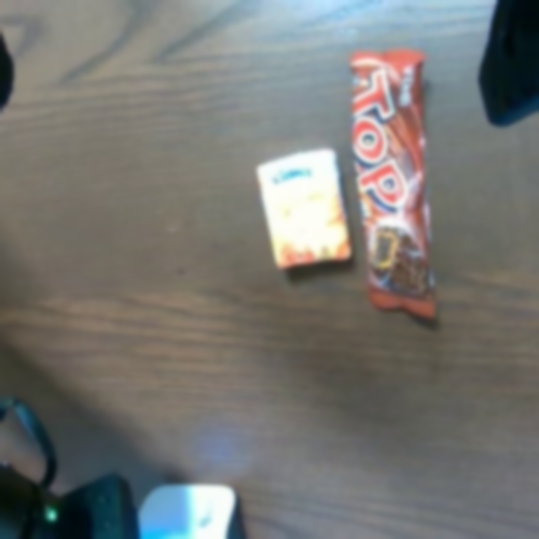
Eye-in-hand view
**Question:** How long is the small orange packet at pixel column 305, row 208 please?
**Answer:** 7.6 centimetres

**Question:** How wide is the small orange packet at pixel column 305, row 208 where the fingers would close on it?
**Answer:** 5.2 centimetres

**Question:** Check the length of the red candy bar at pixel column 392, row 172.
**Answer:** 17.8 centimetres

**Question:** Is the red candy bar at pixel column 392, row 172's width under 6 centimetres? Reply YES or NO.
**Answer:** YES

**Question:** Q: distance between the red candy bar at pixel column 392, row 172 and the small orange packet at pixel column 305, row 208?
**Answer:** 6.3 centimetres

